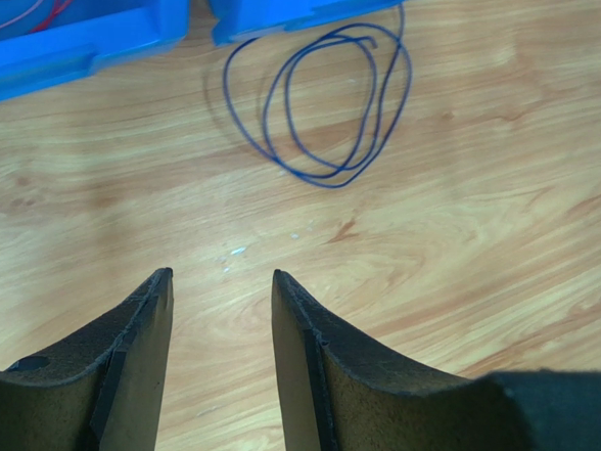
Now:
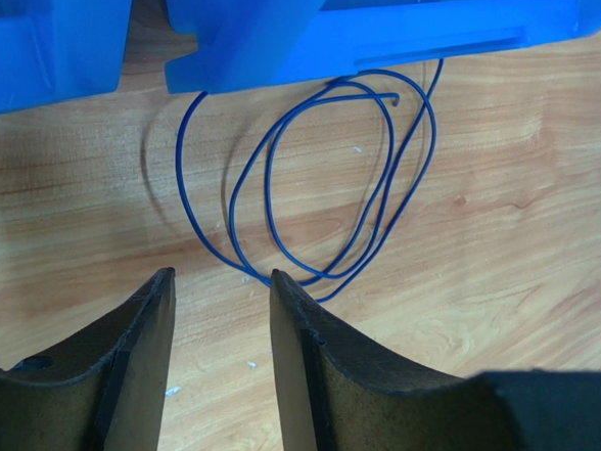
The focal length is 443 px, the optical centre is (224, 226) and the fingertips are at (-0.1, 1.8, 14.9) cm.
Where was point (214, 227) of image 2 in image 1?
[256, 137]
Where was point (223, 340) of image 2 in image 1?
[272, 215]
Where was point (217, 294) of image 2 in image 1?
[263, 182]
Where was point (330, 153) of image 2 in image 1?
[331, 85]
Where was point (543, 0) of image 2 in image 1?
out of view
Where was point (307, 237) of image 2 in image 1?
[322, 144]
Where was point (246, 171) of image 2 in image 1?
[270, 99]
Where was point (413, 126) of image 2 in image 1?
[392, 61]
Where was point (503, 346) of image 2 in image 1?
[521, 240]
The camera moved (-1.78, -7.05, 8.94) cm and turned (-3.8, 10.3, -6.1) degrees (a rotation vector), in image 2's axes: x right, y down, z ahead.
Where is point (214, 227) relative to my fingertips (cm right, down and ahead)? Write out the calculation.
Same point in image 1: (256, 137)
Lens distortion: small
Corrected for the turn = (256, 137) rotated by (3.8, -10.3, 6.1) degrees = (187, 106)
Disparity in y = 106 − 227 = -121 px
Pixels from centre = 106 − 226 = -120 px
Depth = (focal length × move down − pixels from centre × move ahead) / disparity = (443 × (-7.05) − (-120) × 8.94) / (-121) = (-3123.15 − (-1072.8)) / (-121) = -2050.35 / (-121) = 16.9 cm
Right of the camera = (x − centre x) × depth / focal length = (214 − 224) × 16.9 / 443 = -0.4 cm
Down from the camera = (y − centre y) × depth / focal length = (227 − 226) × 16.9 / 443 = 0.0 cm
Offset = (right, down, depth) − fingertips = (-0.4, 0.0, 16.9) − (-0.1, 1.8, 14.9) = (-0.3, -1.8, 2.0) cm
If I closed now, would that point be between the fingertips? no
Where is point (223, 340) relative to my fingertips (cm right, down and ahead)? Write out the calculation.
Same point in image 1: (272, 215)
Lens distortion: small
Corrected for the turn = (272, 215) rotated by (3.8, -10.3, 6.1) degrees = (195, 187)
Disparity in y = 187 − 340 = -153 px
Pixels from centre = 187 − 226 = -39 px
Depth = (focal length × move down − pixels from centre × move ahead) / disparity = (443 × (-7.05) − (-39) × 8.94) / (-153) = (-3123.15 − (-348.66)) / (-153) = -2774.49 / (-153) = 18.1 cm
Right of the camera = (x − centre x) × depth / focal length = (223 − 224) × 18.1 / 443 = 0.0 cm
Down from the camera = (y − centre y) × depth / focal length = (340 − 226) × 18.1 / 443 = 4.7 cm
Offset = (right, down, depth) − fingertips = (0.0, 4.7, 18.1) − (-0.1, 1.8, 14.9) = (0.1, 2.9, 3.2) cm
If I closed now, would that point be between the fingertips? no
